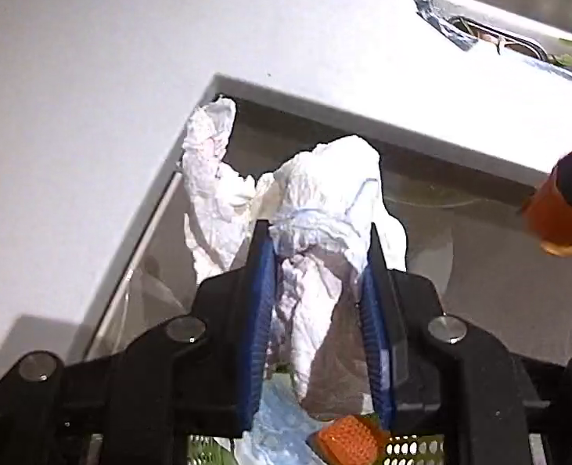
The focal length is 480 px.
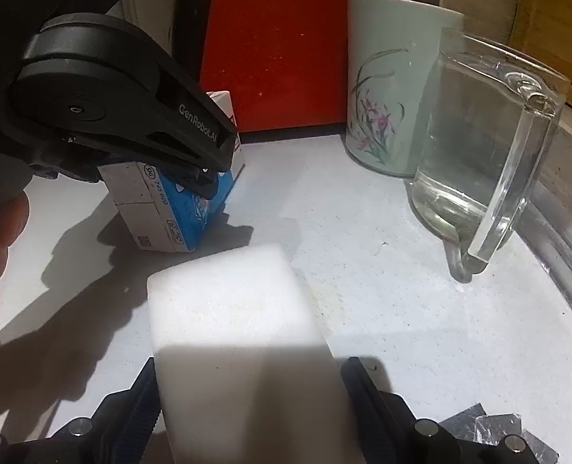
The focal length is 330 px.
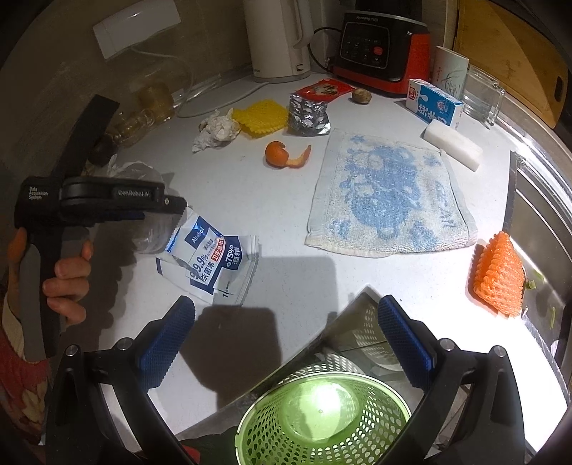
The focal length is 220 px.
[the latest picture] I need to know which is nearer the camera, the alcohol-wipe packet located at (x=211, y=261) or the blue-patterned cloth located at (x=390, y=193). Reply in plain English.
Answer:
The closer one is the alcohol-wipe packet.
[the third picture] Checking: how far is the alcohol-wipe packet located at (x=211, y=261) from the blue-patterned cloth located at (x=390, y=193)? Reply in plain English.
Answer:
They're about 19.5 centimetres apart.
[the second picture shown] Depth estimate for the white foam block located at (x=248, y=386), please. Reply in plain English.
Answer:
The depth is 9.0 centimetres.
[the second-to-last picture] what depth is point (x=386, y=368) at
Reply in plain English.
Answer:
Estimated at 13.4 centimetres.
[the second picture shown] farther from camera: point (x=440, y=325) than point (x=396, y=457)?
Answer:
yes
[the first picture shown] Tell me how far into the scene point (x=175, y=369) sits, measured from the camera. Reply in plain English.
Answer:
It's about 7.7 centimetres away.
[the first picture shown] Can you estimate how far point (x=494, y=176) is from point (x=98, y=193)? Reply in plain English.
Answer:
Roughly 23.3 centimetres.
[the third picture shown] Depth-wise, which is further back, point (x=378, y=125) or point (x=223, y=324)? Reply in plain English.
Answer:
Point (x=378, y=125) is the farther one.
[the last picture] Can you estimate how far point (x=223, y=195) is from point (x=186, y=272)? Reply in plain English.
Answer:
10.3 centimetres or so.
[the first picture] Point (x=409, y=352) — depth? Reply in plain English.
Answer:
Roughly 7.9 centimetres.
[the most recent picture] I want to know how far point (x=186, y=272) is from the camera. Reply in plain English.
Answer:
18.4 centimetres from the camera.
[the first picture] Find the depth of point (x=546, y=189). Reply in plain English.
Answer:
Close to 13.4 centimetres.
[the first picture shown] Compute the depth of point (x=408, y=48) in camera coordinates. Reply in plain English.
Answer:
About 29.7 centimetres.
